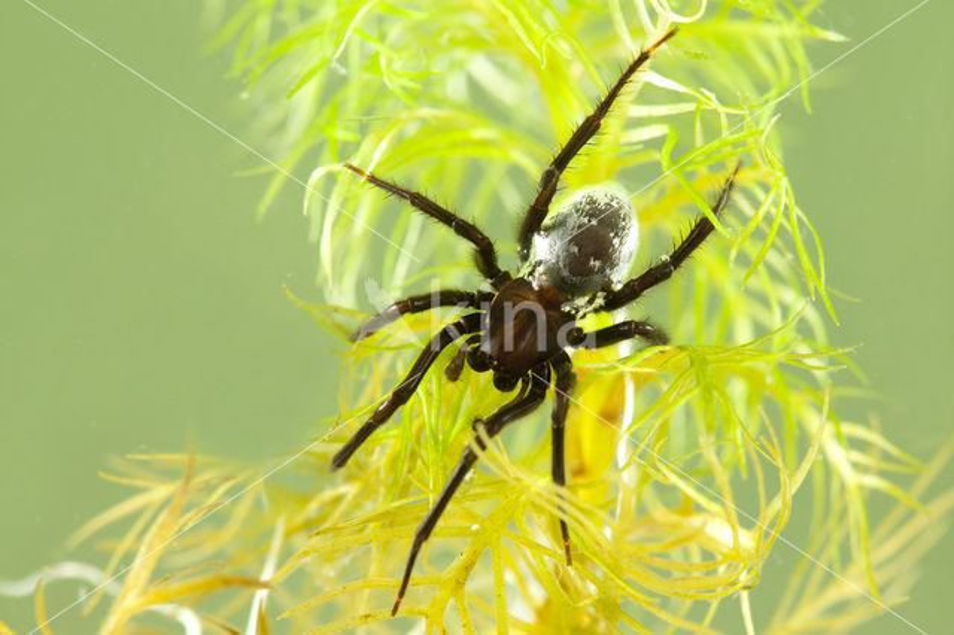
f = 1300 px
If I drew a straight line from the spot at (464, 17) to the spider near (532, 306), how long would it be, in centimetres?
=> 1.6
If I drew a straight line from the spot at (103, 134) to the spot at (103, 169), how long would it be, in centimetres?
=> 0.2
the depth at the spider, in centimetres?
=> 6.9
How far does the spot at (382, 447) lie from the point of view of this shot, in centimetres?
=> 6.6
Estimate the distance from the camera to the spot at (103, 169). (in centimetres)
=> 7.5
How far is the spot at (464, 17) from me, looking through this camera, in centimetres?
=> 7.0
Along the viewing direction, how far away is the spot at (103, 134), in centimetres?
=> 7.5
